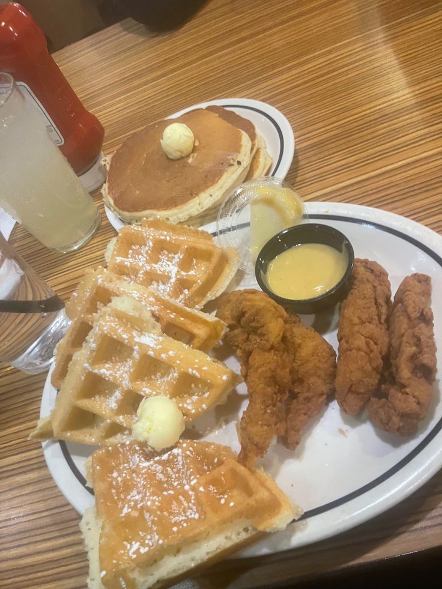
Distance (the white plate near x=263, y=125, the dipping sauce cup near x=297, y=241) ... 150 mm
point-to-point distance the clear plastic lid near x=257, y=218–point x=375, y=371 ... 161 mm
estimated 3D distance, point x=409, y=93 to the waffle near x=132, y=376 ... 326 mm
range delta the white plate near x=263, y=125 minus the waffle near x=132, y=376 ... 154 mm
